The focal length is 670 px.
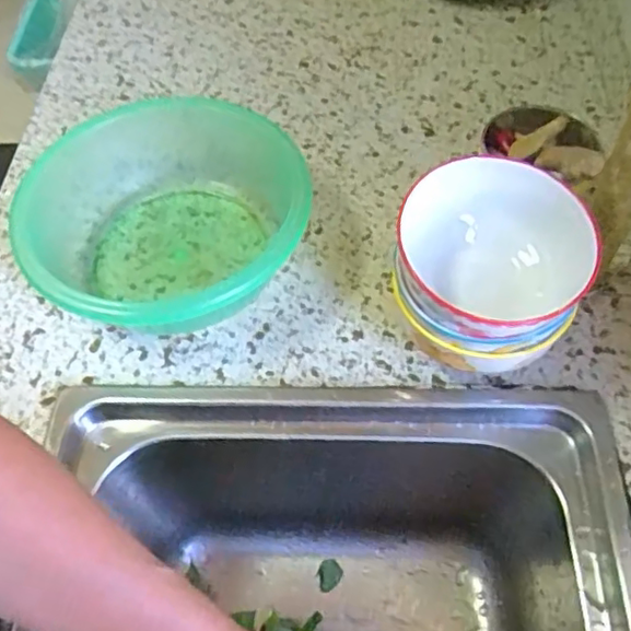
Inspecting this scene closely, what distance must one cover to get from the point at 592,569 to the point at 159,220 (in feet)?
1.44

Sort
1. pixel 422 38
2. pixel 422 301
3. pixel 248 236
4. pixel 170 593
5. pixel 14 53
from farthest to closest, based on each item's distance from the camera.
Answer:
1. pixel 14 53
2. pixel 422 38
3. pixel 248 236
4. pixel 422 301
5. pixel 170 593

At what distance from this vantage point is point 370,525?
2.035 ft

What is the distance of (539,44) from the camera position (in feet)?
2.36

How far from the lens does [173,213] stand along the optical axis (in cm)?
60.3

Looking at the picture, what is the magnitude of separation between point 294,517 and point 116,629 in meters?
0.32

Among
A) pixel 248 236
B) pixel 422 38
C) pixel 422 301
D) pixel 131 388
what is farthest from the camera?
pixel 422 38

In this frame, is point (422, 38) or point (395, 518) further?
point (422, 38)

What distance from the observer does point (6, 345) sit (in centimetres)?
53.3

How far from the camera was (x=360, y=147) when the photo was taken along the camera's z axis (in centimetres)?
64.1

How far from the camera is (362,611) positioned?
0.60 metres

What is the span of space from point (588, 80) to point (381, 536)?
0.50 metres

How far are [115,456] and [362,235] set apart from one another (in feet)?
0.89

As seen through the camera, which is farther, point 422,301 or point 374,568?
point 374,568

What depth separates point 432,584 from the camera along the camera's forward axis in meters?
0.60

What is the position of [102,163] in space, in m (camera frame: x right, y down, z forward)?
(-0.200, -0.142, 0.627)

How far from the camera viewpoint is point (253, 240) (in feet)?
1.89

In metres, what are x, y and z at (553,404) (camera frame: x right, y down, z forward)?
(0.170, 0.063, 0.476)

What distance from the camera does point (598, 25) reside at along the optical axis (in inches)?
27.87

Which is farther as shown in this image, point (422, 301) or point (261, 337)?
point (261, 337)

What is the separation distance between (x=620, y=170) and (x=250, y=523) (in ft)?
1.42

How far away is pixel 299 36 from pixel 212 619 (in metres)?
0.62

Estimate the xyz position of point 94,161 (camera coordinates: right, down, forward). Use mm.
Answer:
(-207, -145, 627)
